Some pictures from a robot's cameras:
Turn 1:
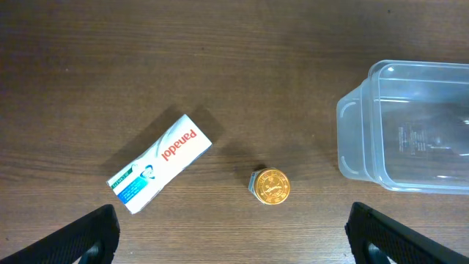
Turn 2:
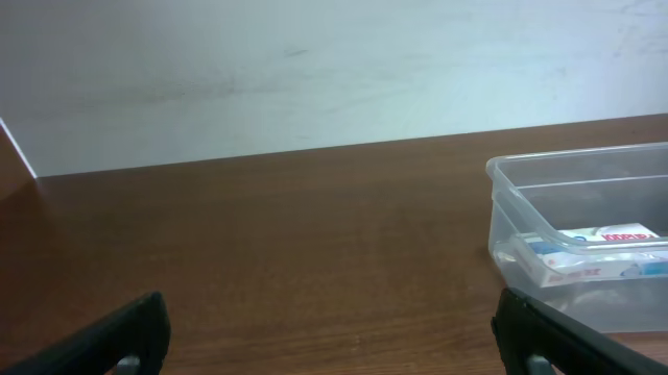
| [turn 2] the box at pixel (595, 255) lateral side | Right |
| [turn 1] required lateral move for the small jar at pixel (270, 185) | Right |
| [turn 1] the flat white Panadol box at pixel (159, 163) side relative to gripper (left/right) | Left |
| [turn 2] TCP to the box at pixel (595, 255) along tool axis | 0.107 metres |
